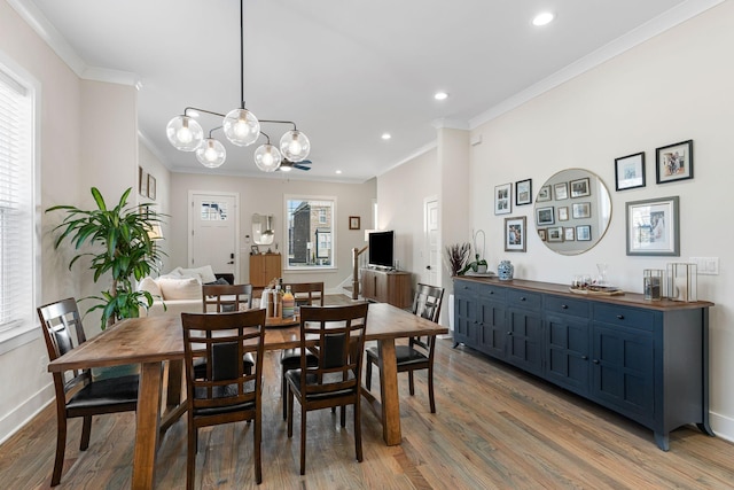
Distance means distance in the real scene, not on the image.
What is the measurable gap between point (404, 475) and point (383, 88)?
11.7 ft

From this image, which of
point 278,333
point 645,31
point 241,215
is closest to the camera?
point 278,333

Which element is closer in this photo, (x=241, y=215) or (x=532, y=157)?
(x=532, y=157)

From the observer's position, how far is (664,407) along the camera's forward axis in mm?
2305

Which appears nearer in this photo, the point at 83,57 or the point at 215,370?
the point at 215,370

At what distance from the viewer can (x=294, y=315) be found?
2.56 metres

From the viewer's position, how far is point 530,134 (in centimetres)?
401

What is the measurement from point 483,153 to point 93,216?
14.3ft

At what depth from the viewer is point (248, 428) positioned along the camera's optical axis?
2559mm

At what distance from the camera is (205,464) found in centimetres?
213

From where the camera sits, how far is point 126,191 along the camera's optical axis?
11.5 feet

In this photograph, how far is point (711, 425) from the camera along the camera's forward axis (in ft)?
8.17

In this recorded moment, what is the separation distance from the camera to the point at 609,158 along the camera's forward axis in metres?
3.15

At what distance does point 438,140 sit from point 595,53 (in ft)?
6.78

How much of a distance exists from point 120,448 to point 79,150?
108 inches

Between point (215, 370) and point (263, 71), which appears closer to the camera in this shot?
point (215, 370)

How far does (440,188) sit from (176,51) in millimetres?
3292

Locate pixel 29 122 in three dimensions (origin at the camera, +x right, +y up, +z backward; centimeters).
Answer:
(-250, 91, -268)

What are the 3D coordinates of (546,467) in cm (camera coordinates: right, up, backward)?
(105, -130, -211)

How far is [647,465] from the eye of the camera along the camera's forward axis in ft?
7.00

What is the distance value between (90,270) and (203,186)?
15.9 feet

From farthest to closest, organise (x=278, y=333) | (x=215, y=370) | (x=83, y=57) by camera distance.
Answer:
(x=83, y=57)
(x=278, y=333)
(x=215, y=370)

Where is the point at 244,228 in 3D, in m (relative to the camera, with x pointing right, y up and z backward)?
(-2.78, 0.37, -8.25)
